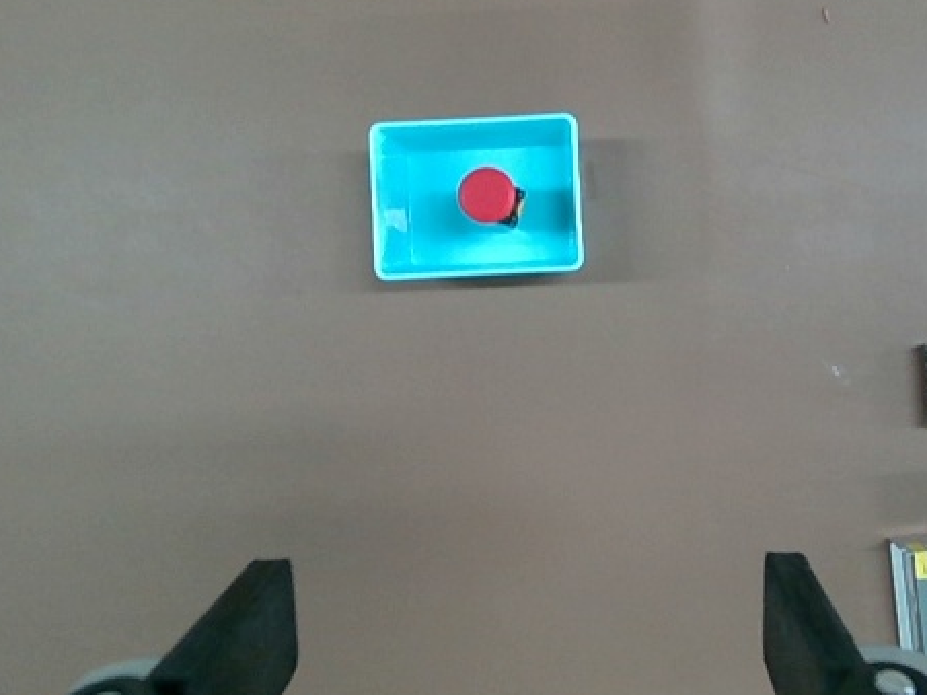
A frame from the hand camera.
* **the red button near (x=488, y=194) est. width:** 39 mm.
